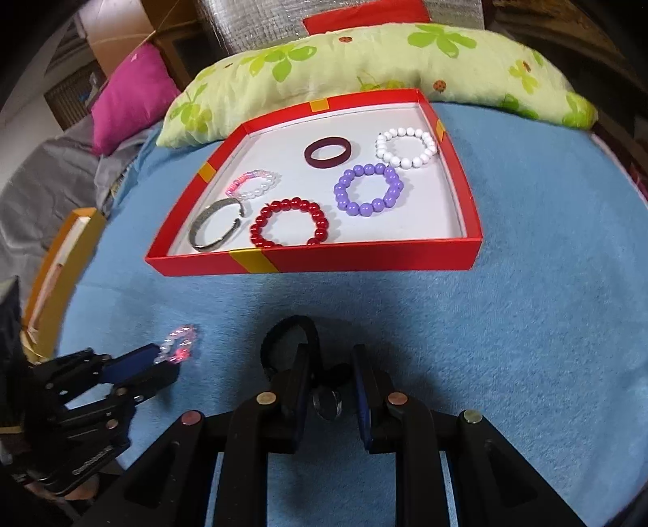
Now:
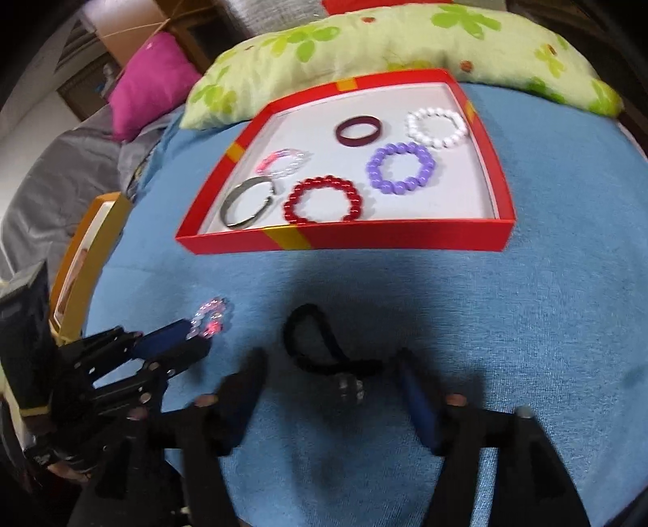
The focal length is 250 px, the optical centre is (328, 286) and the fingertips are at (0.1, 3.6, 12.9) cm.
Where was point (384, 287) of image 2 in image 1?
[351, 310]
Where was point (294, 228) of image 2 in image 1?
[260, 251]
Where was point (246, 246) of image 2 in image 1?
[213, 268]
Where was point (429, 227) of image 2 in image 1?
[394, 249]
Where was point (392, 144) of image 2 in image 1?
[361, 166]
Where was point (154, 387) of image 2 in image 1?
[121, 413]
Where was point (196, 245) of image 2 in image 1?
[165, 266]
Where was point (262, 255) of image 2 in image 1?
[229, 278]
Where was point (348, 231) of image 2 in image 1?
[312, 254]
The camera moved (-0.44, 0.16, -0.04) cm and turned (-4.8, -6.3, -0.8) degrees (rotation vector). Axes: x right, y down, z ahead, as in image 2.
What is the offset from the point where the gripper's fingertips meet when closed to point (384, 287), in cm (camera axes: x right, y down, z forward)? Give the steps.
In image 1: (351, 310)
Lens distortion: small
Without the rotation = (351, 310) rotated by (4.8, 6.3, 0.8) degrees = (379, 290)
Shift in x = 379 - 384 = -5 px, too small to triangulate
Depth ≈ 14.4 cm
Right of the camera = (x - centre x) * depth / focal length = (384 - 328) * 14.4 / 250 = 3.2 cm
Down from the camera = (y - centre y) * depth / focal length = (287 - 286) * 14.4 / 250 = 0.1 cm
Offset = (right, down, depth) - fingertips = (3.2, 0.1, 14.4) - (0.1, 3.6, 12.9) = (3.1, -3.5, 1.5) cm
Would closing now pinch that exact spot? no
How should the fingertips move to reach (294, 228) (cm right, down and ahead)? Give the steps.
In image 1: (260, 251)
Lens distortion: small
Without the rotation = (260, 251) rotated by (4.8, 6.3, 0.8) degrees = (289, 230)
Shift in x = 289 - 294 = -5 px, too small to triangulate
Depth ≈ 14.9 cm
Right of the camera = (x - centre x) * depth / focal length = (294 - 328) * 14.9 / 250 = -2.0 cm
Down from the camera = (y - centre y) * depth / focal length = (228 - 286) * 14.9 / 250 = -3.5 cm
Offset = (right, down, depth) - fingertips = (-2.0, -3.5, 14.9) - (0.1, 3.6, 12.9) = (-2.1, -7.1, 2.0) cm
Would closing now pinch that exact spot? no
